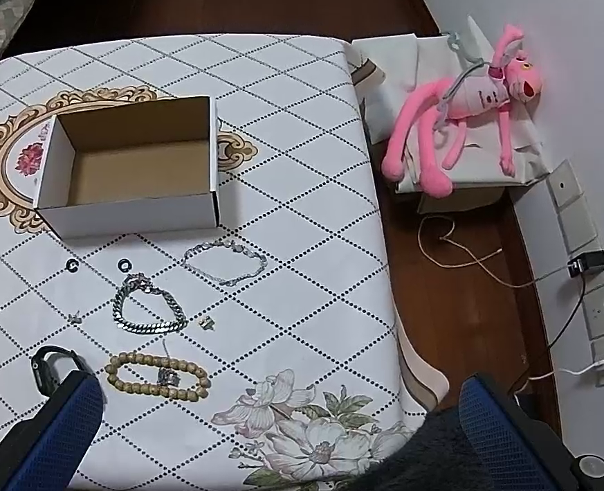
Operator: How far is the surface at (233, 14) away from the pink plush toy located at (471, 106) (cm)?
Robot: About 84 centimetres.
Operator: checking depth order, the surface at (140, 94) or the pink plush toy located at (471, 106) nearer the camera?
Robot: The surface at (140, 94).
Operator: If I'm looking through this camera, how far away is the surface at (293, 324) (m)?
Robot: About 0.41 metres.
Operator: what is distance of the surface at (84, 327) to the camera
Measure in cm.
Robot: About 38 centimetres.
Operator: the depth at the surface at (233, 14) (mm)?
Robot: About 1235 millimetres.
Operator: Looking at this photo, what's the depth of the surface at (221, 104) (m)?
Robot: About 0.50 metres.
